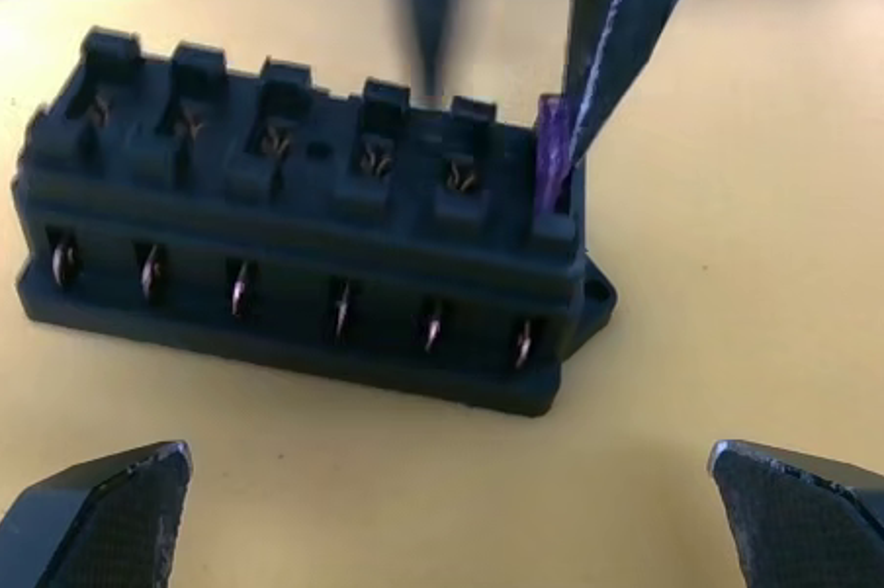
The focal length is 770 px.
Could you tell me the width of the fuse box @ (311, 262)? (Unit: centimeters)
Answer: About 5 cm
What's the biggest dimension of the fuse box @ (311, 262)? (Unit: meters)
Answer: About 0.10 m
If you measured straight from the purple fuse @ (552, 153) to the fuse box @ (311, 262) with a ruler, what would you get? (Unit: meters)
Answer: About 0.04 m
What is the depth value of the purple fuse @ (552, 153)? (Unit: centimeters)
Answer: About 11 cm
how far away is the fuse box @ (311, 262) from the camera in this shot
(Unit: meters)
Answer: About 0.12 m
